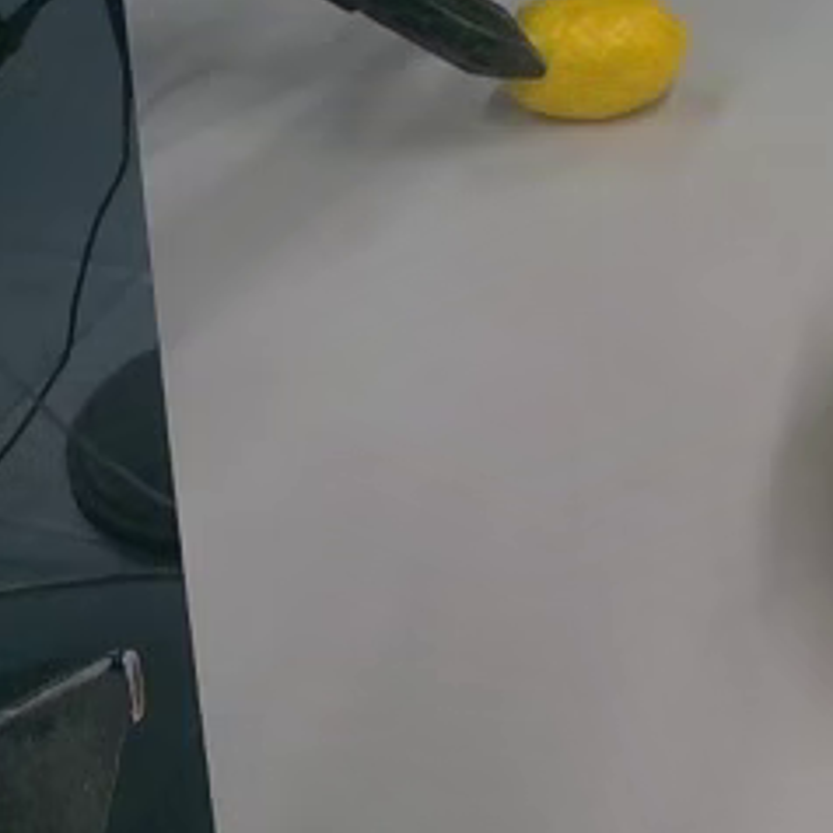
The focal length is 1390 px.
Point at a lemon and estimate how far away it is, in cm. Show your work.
Pixel: (610, 47)
Endpoints: (540, 50), (684, 50)
Size in the image = 684 - 540 = 144 px
True size ≈ 5.4 cm
Distance = focal length × true size / size in the image = 1390 × 5.4 / 144 = 52.1 cm
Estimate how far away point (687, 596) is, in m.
0.357
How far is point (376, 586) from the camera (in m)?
0.375
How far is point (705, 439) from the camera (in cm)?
39.8
